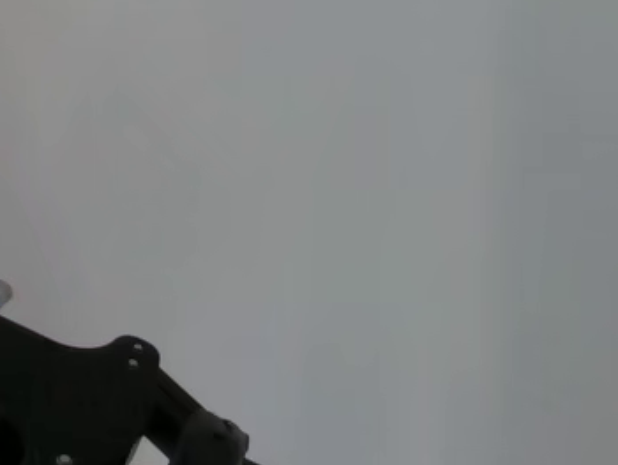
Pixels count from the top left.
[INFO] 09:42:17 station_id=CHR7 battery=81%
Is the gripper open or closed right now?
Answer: Can't tell from this view
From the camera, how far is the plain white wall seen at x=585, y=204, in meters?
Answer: Close to 0.482 m.
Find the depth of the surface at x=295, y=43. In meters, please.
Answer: Estimated at 0.622 m.
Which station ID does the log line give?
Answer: The station ID in the log is CHR7.
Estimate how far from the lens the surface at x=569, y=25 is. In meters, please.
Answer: The surface at x=569, y=25 sits about 0.482 m away.
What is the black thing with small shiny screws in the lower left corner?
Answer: Part of the robot's gripper
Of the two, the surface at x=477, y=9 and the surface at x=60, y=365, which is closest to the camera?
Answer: The closer one is the surface at x=60, y=365.
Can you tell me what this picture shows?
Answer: A plain, pale grey-white surface fills most of the view, with part of a black mechanical gripper in the lower left corner.
